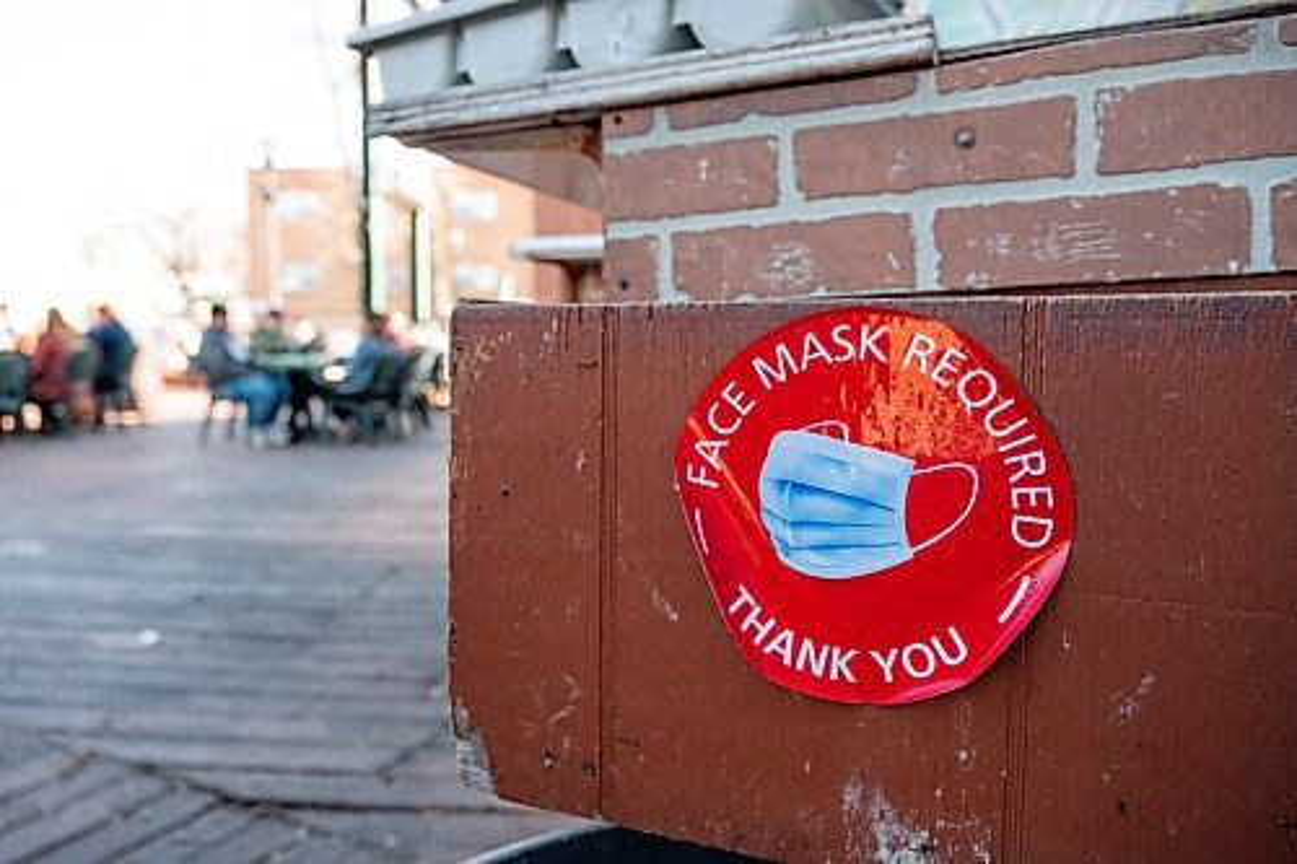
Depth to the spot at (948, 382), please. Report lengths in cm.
It's roughly 93.9 cm from the lens.
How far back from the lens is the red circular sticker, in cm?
It's about 95.6 cm away.
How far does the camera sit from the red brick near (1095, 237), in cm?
Estimated at 118.4 cm.
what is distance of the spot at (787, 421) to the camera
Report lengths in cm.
Roughly 97.3 cm.
